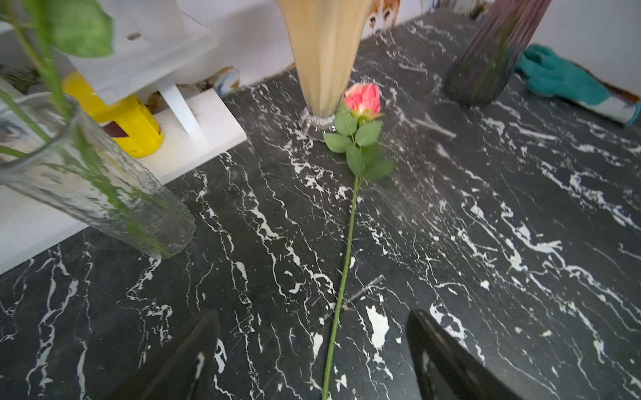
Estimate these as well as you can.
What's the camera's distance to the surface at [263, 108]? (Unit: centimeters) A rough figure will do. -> 45 cm.
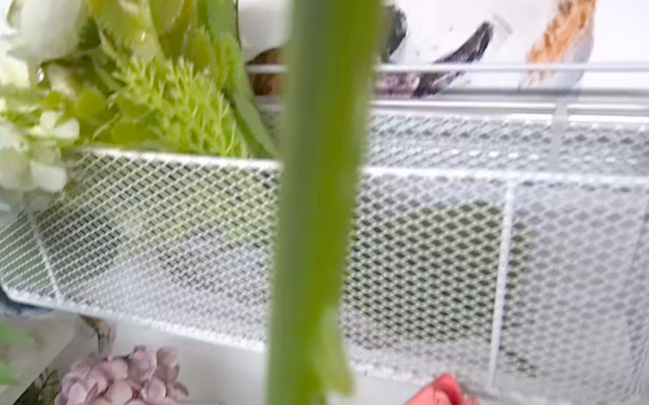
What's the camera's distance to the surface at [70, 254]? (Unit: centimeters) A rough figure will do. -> 33 cm.
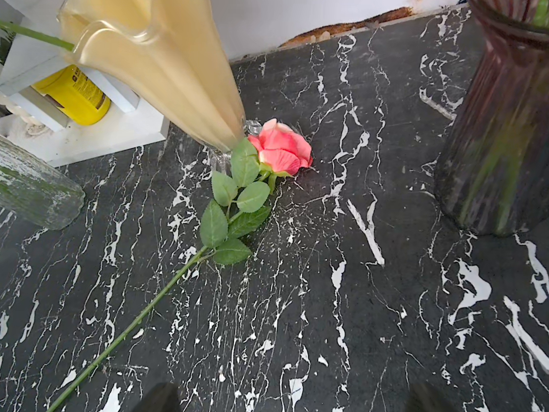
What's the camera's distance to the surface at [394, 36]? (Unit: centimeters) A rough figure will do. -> 46 cm.
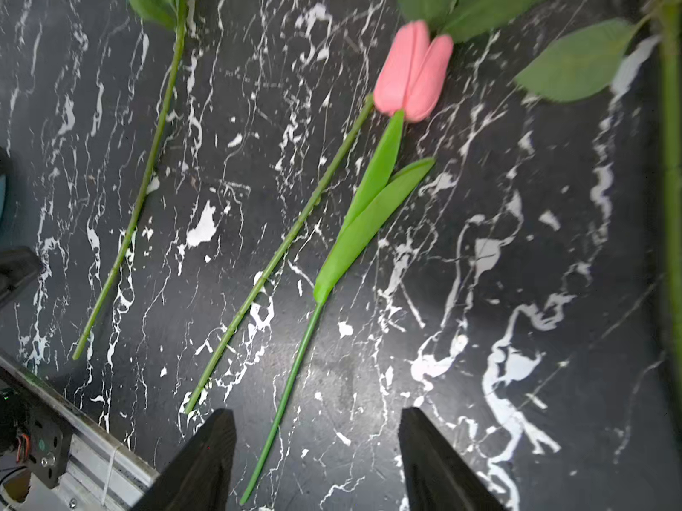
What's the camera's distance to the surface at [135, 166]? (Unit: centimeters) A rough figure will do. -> 27 cm.
